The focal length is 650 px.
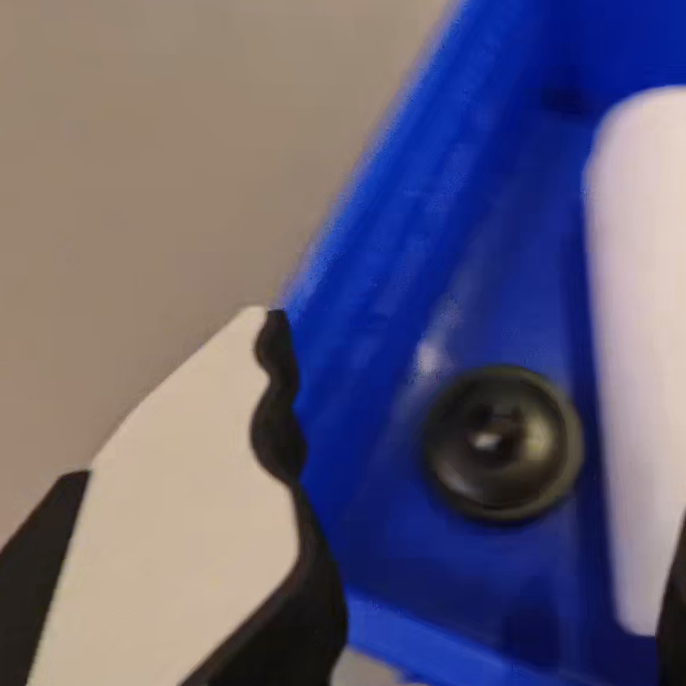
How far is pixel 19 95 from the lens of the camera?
1.314ft

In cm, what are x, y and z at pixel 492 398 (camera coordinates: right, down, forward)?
(6.1, 2.3, 25.5)

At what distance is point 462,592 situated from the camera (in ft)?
0.820

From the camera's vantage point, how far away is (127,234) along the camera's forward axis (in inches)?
13.88

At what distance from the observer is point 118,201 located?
1.186 ft

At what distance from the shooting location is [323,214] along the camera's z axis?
334 mm

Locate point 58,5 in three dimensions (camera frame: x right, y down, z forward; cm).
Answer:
(-14.8, -18.6, 42.3)

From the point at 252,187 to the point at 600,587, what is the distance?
249mm

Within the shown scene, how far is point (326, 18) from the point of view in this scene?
384 millimetres

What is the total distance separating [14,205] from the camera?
373 millimetres

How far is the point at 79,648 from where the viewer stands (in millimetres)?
72

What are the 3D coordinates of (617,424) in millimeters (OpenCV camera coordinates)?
(99, 30, 218)

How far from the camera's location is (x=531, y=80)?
307 millimetres
